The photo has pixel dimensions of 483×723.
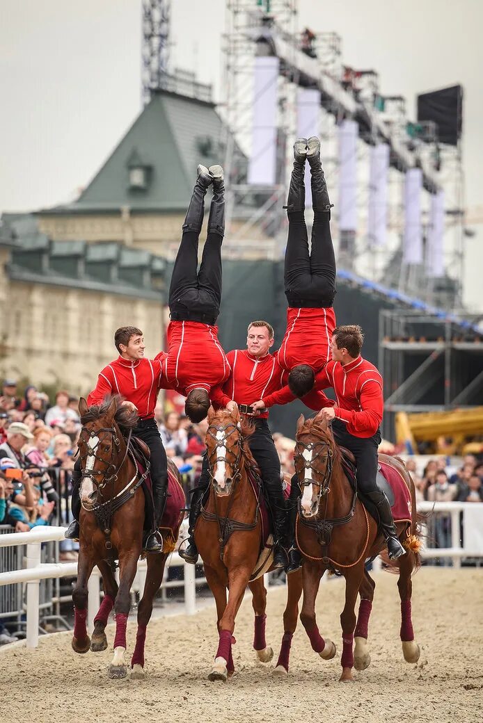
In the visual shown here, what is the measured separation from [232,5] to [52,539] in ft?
149

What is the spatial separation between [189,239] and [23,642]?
397 cm

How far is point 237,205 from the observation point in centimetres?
7594

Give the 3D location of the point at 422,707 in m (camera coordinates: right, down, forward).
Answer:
(1.18, 2.27, 14.84)

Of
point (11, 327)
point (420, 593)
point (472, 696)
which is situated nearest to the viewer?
point (472, 696)

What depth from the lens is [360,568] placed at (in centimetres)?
1733

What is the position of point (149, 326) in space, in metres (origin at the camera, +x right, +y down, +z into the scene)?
(-3.15, -1.21, 78.06)

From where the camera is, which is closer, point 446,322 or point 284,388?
point 284,388

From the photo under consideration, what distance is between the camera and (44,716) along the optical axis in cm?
1405

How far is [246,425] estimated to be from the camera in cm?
1677

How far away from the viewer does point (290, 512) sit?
1783 cm

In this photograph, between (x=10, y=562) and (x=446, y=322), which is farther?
(x=446, y=322)

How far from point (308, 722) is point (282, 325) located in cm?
4596

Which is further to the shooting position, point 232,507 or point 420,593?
point 420,593

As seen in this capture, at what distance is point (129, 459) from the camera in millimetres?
17203

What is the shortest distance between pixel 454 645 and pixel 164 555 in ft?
13.5

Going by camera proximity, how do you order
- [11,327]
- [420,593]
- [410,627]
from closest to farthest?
1. [410,627]
2. [420,593]
3. [11,327]

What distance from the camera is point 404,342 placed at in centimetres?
6587

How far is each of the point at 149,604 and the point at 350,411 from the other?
2.22 metres

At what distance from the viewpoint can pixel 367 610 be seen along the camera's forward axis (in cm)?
1878

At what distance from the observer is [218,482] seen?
15.7m

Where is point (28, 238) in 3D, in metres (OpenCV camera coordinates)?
(-6.39, -3.68, 67.94)

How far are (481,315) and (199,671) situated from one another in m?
56.2
